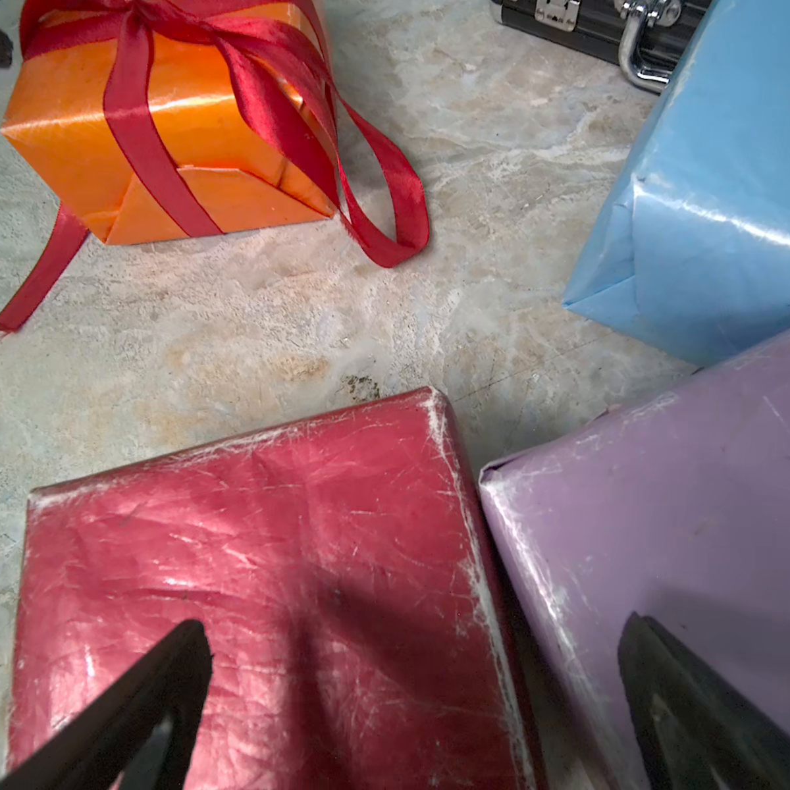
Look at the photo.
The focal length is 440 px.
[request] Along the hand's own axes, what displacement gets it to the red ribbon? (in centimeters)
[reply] left 6.2 cm / up 12.6 cm / forward 16.8 cm
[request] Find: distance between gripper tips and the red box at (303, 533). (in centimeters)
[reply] approximately 4.4 cm
